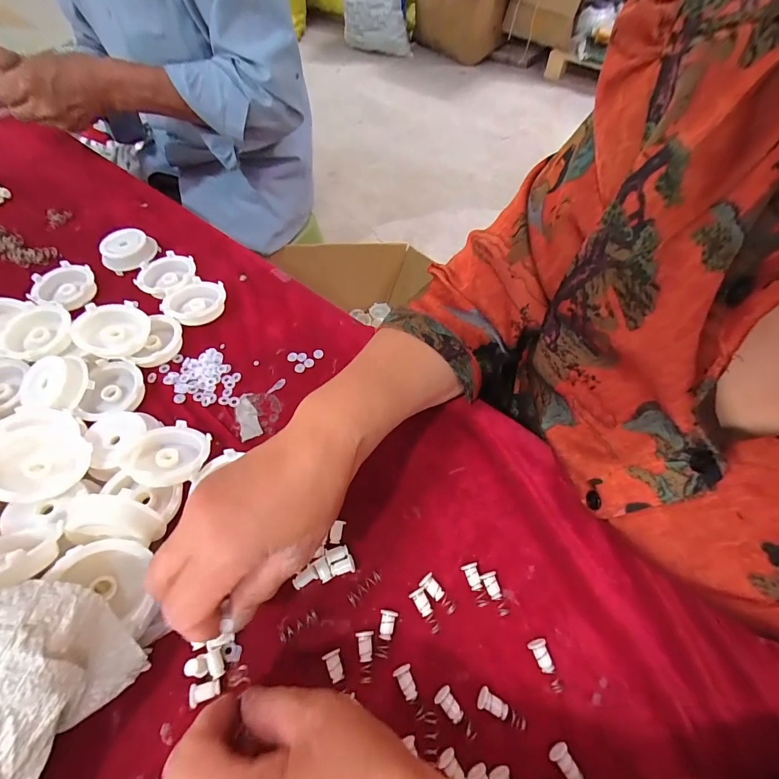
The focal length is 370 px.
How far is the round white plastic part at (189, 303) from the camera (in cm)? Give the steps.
Edge pixels: (163, 313), (223, 286)
Real span ≈ 6.8 cm
Span in pixels = sqrt((223 - 163)^2 + (313 - 286)^2) = 66 px
Depth = focal length * real span / span in pixels = 370 * 6.8 / 66 = 38.1 cm
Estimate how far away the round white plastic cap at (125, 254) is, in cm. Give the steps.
Edge pixels: (99, 250), (159, 250)
Real span ≈ 6.9 cm
Span in pixels = 159 - 99 = 60 px
Depth = focal length * real span / span in pixels = 370 * 6.9 / 60 = 42.5 cm
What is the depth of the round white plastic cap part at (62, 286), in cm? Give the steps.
Edge pixels: (30, 290), (97, 290)
Real span ≈ 7.1 cm
Span in pixels = 97 - 30 = 67 px
Depth = focal length * real span / span in pixels = 370 * 7.1 / 67 = 39.2 cm
